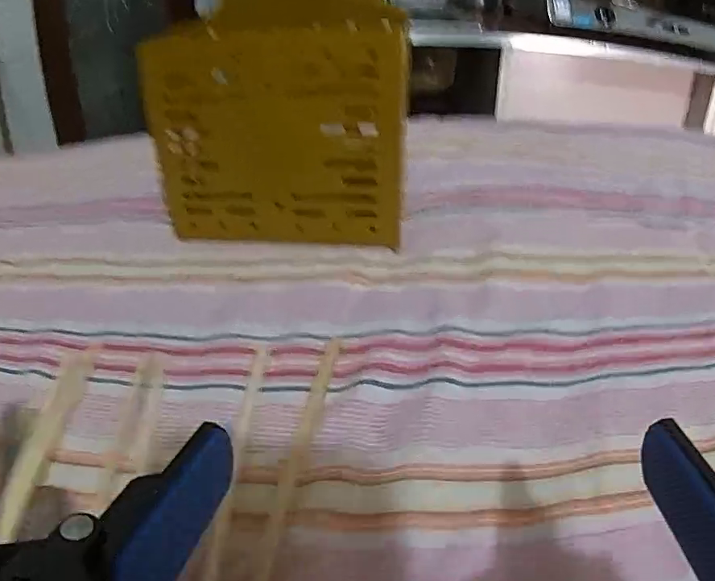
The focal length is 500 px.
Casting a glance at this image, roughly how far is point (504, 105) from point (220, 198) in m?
0.890

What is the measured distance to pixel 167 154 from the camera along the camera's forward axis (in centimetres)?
27.8

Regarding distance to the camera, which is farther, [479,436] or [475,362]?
[475,362]

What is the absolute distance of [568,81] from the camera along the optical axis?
97.3cm

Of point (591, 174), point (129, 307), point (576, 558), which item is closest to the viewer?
point (576, 558)

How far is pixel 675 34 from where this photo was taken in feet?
2.946

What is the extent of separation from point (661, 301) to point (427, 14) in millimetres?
1055

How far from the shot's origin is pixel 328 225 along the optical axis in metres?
0.293

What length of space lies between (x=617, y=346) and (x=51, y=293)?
1.065 feet

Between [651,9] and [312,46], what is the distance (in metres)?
1.129

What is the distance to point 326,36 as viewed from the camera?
0.223 metres

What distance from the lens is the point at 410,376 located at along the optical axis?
21.1 centimetres

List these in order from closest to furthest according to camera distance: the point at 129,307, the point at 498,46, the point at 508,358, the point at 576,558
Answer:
1. the point at 576,558
2. the point at 508,358
3. the point at 129,307
4. the point at 498,46

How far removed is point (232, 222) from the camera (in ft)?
0.989

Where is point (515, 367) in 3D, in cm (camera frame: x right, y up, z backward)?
(7.0, -3.4, -21.1)

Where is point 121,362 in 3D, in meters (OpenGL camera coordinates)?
(-0.119, -0.036, -0.226)

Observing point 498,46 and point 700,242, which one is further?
point 498,46

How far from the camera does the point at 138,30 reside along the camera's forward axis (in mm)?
1359

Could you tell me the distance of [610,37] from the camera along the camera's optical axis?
909 millimetres

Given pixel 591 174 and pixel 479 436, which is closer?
pixel 479 436

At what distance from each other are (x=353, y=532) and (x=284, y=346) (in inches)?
3.81

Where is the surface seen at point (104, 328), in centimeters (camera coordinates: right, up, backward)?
(-13.9, -2.1, -24.6)

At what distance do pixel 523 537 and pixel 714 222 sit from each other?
0.934ft
